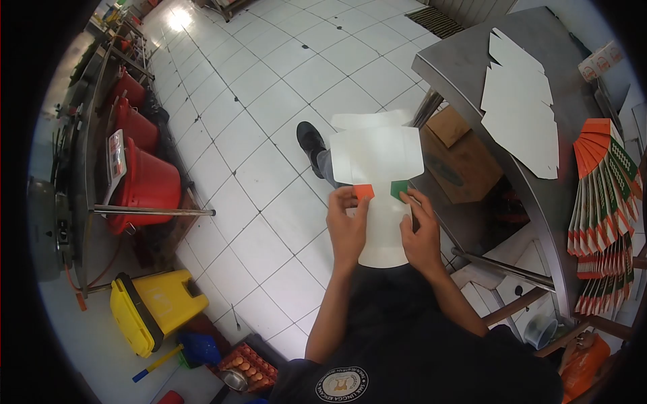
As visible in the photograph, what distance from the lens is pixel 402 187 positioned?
1.254 feet

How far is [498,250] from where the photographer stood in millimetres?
755

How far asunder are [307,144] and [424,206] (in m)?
0.641

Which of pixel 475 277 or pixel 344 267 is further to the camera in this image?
pixel 475 277

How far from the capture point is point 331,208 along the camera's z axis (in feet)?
1.190

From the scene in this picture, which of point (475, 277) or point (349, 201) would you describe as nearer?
point (349, 201)

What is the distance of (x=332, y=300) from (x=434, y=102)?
1.463ft

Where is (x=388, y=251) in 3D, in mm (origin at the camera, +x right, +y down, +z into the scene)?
(79, 97, 382)

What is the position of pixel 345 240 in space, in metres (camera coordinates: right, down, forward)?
(-0.001, 0.066, 0.339)

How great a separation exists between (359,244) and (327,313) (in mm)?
145

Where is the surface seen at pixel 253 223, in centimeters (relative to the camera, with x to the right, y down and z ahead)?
(-51.1, 12.9, 105.9)

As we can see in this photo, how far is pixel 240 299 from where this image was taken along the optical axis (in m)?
1.045

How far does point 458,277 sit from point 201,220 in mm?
1510

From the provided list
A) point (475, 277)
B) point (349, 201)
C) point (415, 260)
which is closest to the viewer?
point (415, 260)

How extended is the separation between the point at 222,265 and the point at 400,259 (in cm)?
113.8

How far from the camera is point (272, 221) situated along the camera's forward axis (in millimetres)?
1044

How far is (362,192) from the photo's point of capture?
1.287 ft

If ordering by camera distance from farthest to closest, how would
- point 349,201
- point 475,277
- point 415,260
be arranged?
point 475,277 > point 349,201 > point 415,260

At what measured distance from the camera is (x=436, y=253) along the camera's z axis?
32.6 cm

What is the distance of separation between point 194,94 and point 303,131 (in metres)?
1.209

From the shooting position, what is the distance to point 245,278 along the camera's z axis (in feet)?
3.453

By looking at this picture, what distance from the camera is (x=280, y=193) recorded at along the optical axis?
105.1 cm
